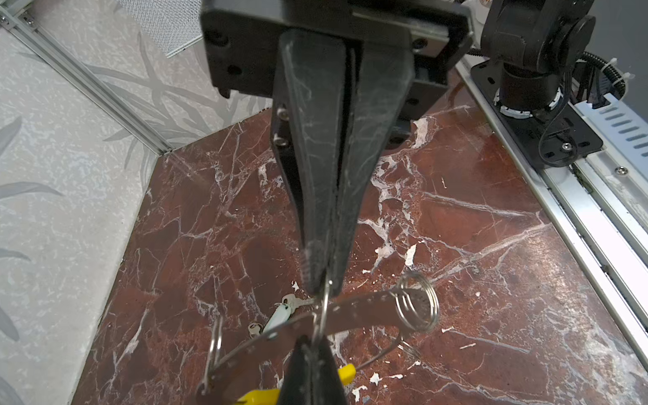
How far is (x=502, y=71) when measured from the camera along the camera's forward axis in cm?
35.8

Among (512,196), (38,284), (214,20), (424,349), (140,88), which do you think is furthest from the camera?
(140,88)

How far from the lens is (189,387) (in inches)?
14.87

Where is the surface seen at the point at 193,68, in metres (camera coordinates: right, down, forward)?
(-0.305, -0.293, 0.631)

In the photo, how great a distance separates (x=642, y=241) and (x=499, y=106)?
204 millimetres

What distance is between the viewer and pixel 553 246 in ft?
0.99

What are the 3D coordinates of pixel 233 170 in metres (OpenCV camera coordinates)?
(-0.190, -0.064, 0.575)

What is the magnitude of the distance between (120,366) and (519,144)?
0.65 metres

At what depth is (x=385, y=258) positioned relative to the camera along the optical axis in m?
0.36

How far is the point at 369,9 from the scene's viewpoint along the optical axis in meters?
0.10

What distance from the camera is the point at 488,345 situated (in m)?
0.28

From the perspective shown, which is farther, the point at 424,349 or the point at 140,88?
the point at 140,88

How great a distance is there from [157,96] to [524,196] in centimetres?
76.8

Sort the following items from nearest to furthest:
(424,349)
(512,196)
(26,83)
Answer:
(424,349), (512,196), (26,83)

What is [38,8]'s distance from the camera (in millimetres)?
504

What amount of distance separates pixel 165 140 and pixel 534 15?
0.82 meters

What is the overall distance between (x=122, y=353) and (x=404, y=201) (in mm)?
495

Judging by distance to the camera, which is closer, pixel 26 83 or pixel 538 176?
pixel 538 176

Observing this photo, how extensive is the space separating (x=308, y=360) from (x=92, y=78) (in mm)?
806

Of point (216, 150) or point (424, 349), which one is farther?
point (216, 150)

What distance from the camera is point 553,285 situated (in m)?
0.29

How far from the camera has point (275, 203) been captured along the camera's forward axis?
484 millimetres

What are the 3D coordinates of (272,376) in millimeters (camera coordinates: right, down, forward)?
(-63, 195, 344)
